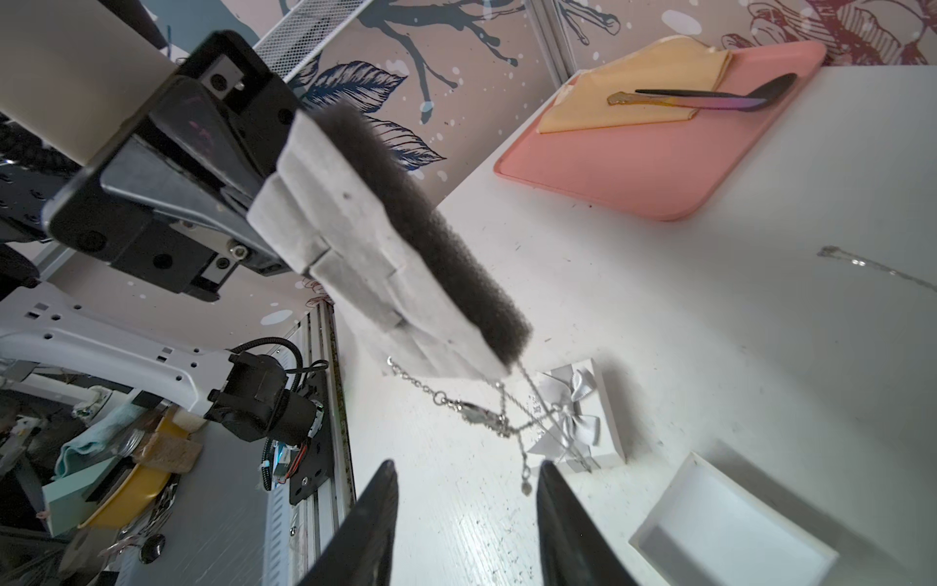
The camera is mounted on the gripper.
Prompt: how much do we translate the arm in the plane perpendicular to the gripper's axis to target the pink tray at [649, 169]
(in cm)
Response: right by 22.9 / up by 2.8

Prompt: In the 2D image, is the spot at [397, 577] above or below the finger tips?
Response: below

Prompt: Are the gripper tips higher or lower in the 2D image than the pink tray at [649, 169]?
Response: lower

